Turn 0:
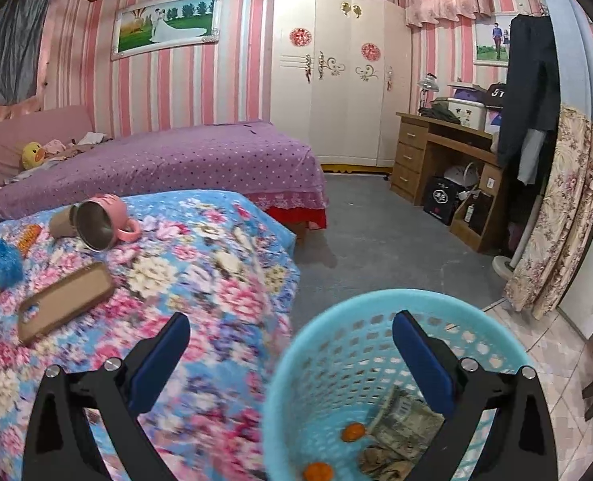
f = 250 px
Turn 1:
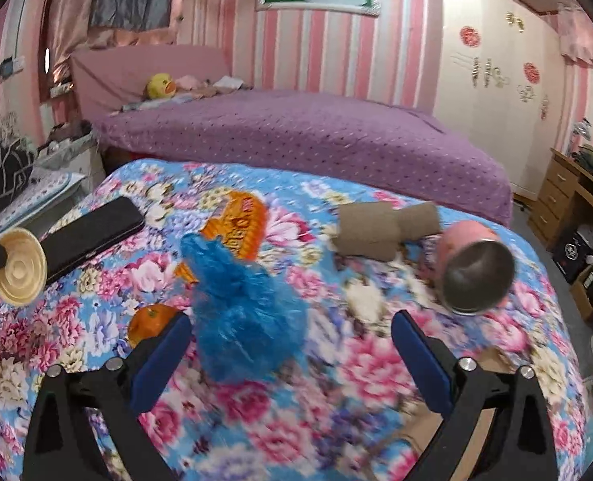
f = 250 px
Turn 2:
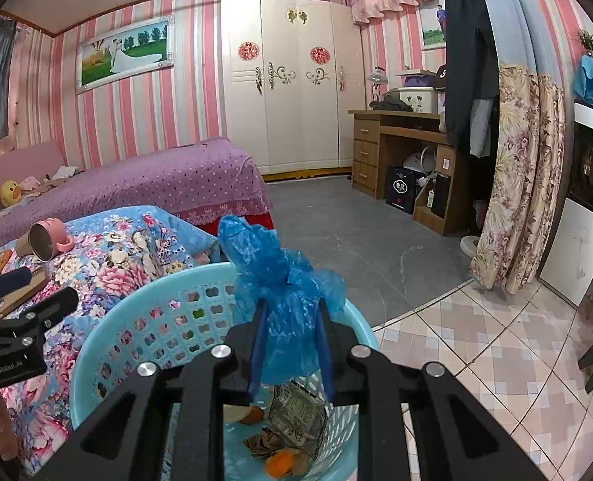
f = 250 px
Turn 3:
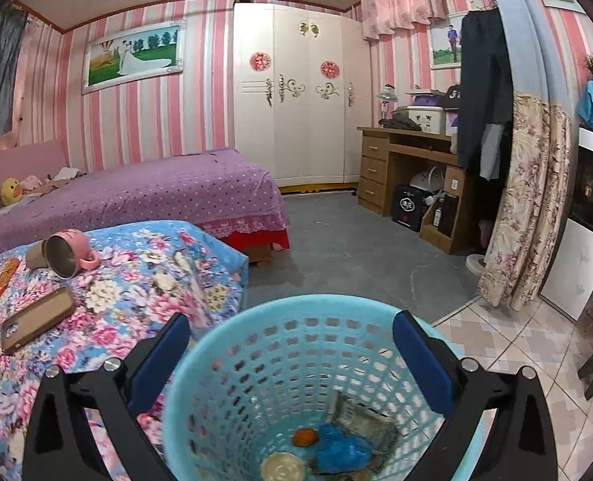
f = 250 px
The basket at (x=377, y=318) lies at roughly 24 centimeters from the camera.
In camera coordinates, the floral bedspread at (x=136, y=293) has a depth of 25 centimeters.
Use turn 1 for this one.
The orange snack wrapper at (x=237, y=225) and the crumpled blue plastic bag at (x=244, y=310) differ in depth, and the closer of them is the crumpled blue plastic bag.
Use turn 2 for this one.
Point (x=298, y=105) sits 227 centimeters from the camera.
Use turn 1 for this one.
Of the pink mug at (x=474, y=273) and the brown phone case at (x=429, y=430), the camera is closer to the brown phone case.
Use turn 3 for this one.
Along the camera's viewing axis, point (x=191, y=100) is 235 centimeters out.
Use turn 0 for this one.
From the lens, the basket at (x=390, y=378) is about 28 centimeters away.
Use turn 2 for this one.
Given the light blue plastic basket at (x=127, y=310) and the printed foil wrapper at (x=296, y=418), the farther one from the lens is the printed foil wrapper.
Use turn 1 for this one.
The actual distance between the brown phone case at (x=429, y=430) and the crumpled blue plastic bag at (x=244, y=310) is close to 14 centimeters.
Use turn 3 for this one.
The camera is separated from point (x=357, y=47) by 217 centimeters.
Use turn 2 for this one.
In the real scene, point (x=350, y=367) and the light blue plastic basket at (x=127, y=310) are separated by 23 centimeters, point to point.
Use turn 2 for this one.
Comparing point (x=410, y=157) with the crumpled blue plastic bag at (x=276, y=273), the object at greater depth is point (x=410, y=157).
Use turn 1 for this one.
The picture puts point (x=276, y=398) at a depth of 13 centimeters.
